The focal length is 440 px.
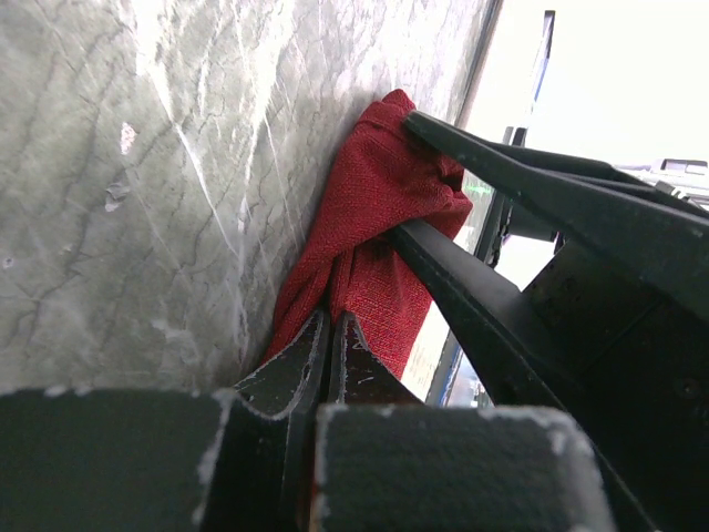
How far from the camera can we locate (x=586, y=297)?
0.130 m

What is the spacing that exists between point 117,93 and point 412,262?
9.2 centimetres

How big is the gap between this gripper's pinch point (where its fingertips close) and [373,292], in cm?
1.8

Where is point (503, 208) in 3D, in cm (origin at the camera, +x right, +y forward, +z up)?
(17.4, 49.9, 6.9)

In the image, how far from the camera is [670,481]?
9.5 cm

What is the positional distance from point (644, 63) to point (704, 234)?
0.669 m

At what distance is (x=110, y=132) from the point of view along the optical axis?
0.240ft

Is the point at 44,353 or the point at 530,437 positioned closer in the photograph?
the point at 530,437

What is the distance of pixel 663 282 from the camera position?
0.095 meters

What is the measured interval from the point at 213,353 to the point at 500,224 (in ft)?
1.471

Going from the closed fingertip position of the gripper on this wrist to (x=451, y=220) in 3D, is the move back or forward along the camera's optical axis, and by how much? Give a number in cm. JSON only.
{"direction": "forward", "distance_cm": 2.8}

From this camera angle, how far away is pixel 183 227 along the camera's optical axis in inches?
3.65

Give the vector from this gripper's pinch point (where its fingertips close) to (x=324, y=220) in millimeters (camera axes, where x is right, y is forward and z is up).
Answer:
(-3, -12, 33)

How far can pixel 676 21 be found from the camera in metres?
0.539

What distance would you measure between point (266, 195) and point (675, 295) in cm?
9.9

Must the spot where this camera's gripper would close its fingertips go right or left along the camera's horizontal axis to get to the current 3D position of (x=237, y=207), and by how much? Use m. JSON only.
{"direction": "left", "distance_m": 0.023}

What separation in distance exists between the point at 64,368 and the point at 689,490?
0.127 m

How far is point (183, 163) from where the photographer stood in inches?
3.49

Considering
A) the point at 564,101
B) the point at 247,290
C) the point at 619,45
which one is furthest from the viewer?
the point at 564,101

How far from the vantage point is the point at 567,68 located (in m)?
0.651

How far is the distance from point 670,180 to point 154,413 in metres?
0.924

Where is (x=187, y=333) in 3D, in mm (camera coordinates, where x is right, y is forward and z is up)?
(-39, 101, -15)

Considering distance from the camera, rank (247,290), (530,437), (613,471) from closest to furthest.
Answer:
(530,437), (613,471), (247,290)

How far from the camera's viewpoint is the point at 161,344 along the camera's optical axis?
9.5 centimetres

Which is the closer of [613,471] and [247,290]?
[613,471]

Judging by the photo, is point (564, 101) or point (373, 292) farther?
point (564, 101)

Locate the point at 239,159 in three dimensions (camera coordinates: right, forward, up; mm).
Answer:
(-27, 103, 26)
